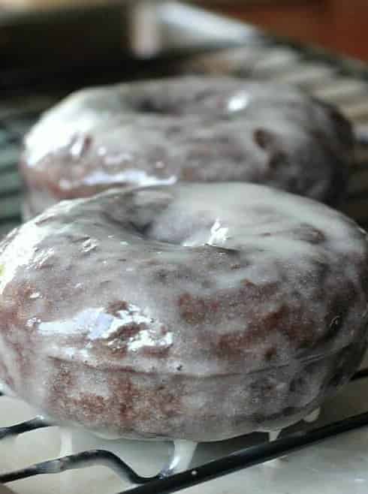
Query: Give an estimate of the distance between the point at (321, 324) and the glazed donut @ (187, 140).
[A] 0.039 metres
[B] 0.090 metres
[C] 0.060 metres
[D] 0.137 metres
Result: [B]
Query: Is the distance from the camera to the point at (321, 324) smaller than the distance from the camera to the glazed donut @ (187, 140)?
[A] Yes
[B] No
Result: [A]
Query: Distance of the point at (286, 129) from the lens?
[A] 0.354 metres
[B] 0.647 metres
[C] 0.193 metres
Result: [A]
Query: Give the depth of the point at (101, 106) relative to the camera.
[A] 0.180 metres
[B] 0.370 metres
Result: [B]
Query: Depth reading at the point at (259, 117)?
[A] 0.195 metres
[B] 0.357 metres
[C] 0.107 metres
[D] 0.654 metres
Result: [B]
